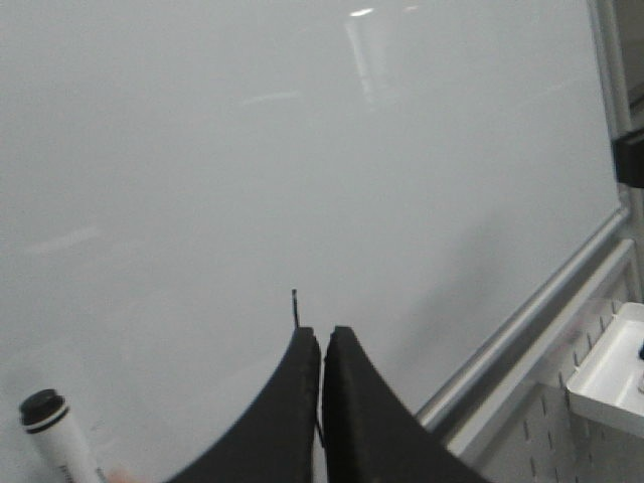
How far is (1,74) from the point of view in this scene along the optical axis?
0.564ft

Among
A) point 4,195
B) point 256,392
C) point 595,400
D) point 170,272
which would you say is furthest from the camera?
point 595,400

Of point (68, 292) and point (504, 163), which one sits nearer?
point (68, 292)

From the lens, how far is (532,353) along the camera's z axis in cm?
46.2

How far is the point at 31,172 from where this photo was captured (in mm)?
179

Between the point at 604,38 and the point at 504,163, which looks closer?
the point at 504,163

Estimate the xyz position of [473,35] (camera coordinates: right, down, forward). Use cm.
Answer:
(11.3, -13.9, 37.6)

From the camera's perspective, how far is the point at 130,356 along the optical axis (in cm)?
21.0

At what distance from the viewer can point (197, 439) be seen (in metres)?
0.232

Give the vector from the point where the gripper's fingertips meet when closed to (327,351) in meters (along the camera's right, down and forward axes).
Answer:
(0.001, -0.007, -0.017)

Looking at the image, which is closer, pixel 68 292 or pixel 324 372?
pixel 324 372

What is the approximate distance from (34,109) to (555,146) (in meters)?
0.453

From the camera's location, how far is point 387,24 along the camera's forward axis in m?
0.307

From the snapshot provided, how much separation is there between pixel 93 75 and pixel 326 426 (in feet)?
0.528

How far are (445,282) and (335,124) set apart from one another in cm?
15.5

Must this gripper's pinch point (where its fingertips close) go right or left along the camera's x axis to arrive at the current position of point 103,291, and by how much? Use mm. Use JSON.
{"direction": "left", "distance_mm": 87}

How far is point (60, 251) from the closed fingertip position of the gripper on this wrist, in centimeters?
12.2

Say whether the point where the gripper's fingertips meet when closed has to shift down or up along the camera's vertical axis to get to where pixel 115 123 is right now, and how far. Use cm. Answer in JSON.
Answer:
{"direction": "up", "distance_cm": 7.2}

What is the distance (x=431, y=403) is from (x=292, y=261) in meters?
0.169

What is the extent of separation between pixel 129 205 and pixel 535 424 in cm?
43.5

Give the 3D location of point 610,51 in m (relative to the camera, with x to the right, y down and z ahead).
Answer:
(0.323, -0.190, 0.563)

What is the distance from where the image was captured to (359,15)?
28.8cm

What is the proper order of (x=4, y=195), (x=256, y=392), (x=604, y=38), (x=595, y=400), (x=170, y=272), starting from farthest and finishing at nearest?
(x=604, y=38)
(x=595, y=400)
(x=256, y=392)
(x=170, y=272)
(x=4, y=195)

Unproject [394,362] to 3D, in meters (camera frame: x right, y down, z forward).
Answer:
(0.047, 0.093, 0.326)

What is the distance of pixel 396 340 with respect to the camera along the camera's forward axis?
32.7 cm

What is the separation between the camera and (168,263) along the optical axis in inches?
8.52

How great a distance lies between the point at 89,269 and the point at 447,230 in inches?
9.80
